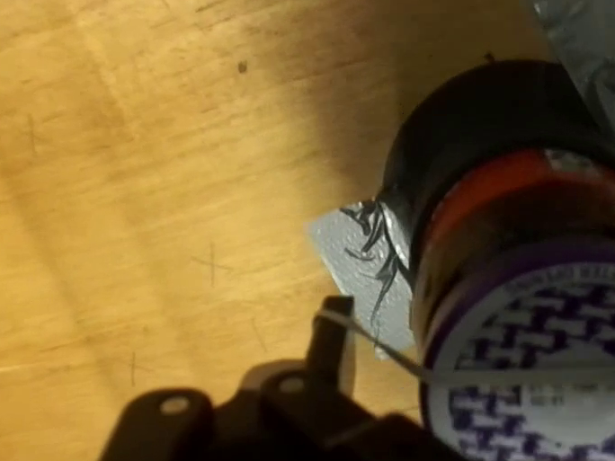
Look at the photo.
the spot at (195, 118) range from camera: 26 cm
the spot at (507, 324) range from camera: 14 cm
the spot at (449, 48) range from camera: 23 cm
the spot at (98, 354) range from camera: 32 cm
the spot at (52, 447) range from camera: 34 cm
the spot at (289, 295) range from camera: 28 cm
